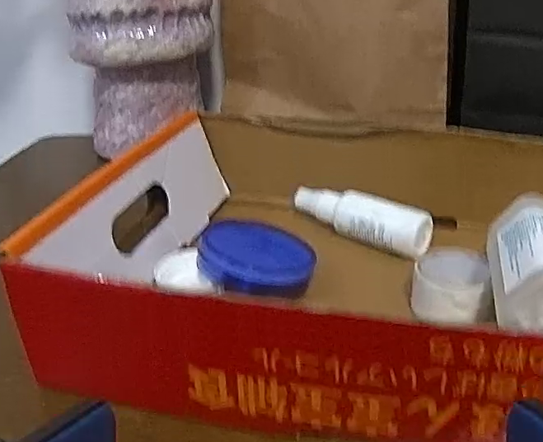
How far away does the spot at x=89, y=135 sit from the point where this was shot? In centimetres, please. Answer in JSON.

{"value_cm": 64.4}

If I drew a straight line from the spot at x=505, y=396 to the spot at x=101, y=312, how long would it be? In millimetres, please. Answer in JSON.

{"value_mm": 157}

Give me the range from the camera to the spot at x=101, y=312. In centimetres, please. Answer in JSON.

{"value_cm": 23.5}

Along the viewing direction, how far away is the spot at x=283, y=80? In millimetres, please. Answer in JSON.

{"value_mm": 540}

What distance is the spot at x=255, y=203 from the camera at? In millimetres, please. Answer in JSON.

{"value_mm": 451}

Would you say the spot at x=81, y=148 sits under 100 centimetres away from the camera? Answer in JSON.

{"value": true}

